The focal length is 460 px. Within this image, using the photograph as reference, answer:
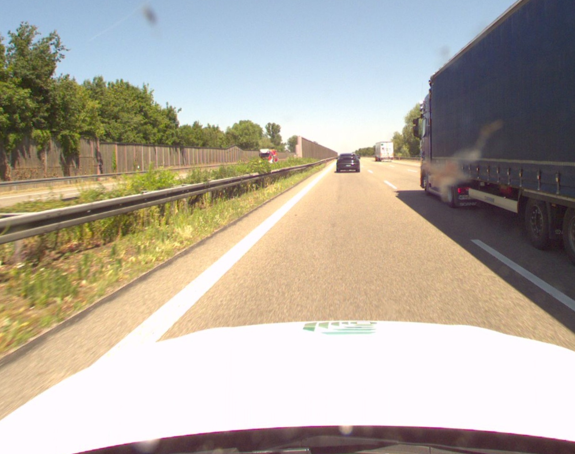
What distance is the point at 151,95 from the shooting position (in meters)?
61.3

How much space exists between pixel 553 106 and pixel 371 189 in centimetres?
1321

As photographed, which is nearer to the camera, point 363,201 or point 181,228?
point 181,228

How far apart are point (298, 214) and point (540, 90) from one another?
22.3 ft

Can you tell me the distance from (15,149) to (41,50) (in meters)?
7.91

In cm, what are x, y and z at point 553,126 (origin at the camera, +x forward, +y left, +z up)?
(593, -376, 137)

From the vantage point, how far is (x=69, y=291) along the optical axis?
551 cm

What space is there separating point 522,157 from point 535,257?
5.93 feet

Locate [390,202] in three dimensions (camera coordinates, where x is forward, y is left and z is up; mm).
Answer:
(14072, -3262, 769)

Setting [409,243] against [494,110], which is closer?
[409,243]

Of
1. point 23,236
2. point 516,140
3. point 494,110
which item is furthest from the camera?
point 494,110

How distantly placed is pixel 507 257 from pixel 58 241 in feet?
21.0

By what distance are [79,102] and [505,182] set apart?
134ft

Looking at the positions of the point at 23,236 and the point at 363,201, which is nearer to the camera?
the point at 23,236

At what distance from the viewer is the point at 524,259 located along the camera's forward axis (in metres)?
6.24

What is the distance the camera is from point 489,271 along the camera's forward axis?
18.9ft

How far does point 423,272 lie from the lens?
19.4 ft

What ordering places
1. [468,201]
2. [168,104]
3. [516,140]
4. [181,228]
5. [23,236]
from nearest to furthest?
[23,236]
[516,140]
[181,228]
[468,201]
[168,104]

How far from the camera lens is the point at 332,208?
13.0m

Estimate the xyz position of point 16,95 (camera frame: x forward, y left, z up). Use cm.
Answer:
(3539, 2020, 995)

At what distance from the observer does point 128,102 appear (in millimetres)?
54634

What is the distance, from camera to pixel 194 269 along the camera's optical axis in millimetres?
6389

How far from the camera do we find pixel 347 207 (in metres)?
13.1
